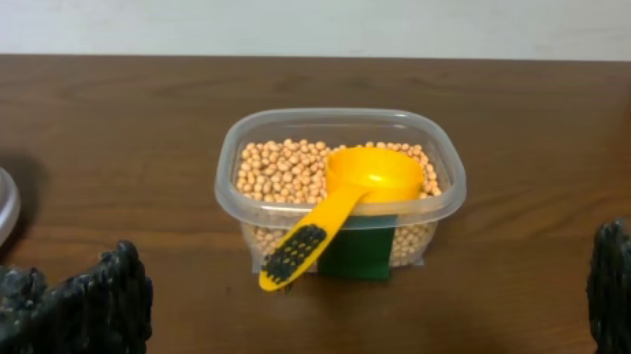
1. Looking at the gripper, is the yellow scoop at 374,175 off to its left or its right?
right
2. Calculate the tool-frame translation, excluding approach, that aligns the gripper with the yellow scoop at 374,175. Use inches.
right: 0.4; down: 3.2
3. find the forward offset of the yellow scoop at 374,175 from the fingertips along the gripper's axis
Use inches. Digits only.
7.2
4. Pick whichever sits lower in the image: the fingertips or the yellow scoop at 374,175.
the fingertips
